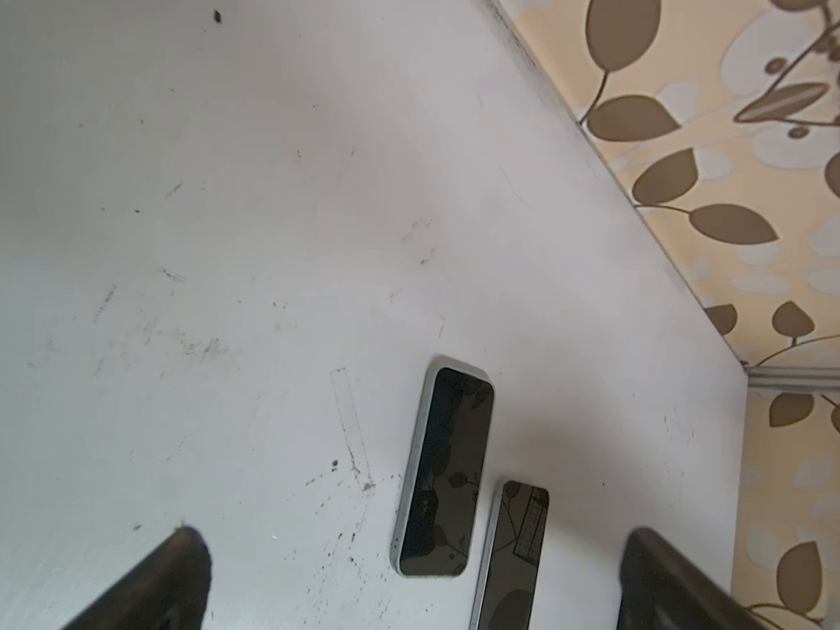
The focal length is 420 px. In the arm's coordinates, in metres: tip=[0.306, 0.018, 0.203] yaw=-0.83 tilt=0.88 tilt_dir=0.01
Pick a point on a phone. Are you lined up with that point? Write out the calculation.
Phone: at (433, 534)
Going straight down, the gripper lands at: (201, 451)
Gap right in the picture ≈ 0.165 m
Gap up in the picture ≈ -0.074 m
Picture right, in the arm's axes = (cos(yaw), sin(yaw)) = (cos(-0.83), sin(-0.83)) = (0.675, -0.738)
Picture up, in the arm's axes = (-sin(yaw), cos(yaw)) = (0.738, 0.675)
Move = gap right · picture right + gap up · picture up = 0.165 · (0.675, -0.738) + (-0.074) · (0.738, 0.675) = (0.057, -0.172) m
Goal = tip + move = (0.306, 0.018) + (0.057, -0.172) = (0.363, -0.154) m
Distance to move = √(0.057² + (-0.172)²) = 0.181 m
Lined up (within 0.02 m)? 0.181 ≥ 0.02, so no
